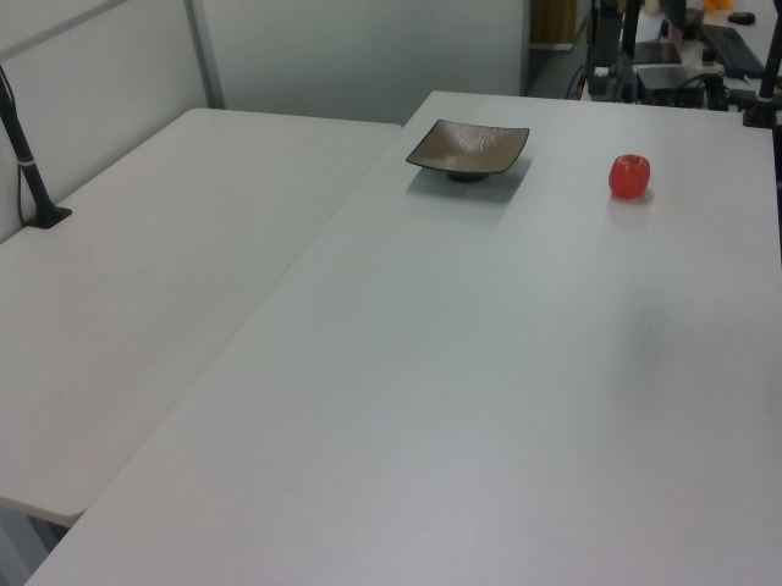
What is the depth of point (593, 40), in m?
0.944
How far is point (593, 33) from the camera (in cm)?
94.5
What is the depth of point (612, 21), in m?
0.902
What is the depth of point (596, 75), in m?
0.950
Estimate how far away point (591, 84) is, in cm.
96.4
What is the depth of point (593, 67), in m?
0.952
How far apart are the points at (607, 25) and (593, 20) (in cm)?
4.9
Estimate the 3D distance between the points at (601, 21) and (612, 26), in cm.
1.5
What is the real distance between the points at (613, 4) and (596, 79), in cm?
9.1
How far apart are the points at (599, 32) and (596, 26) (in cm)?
4.4
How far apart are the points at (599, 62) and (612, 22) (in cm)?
4.9
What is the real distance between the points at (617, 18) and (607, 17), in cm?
1.2
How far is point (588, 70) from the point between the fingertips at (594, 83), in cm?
4.5
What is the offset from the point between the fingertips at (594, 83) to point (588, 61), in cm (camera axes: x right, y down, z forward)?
-0.1, -3.9, 2.8
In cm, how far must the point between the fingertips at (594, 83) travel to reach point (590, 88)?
5.0
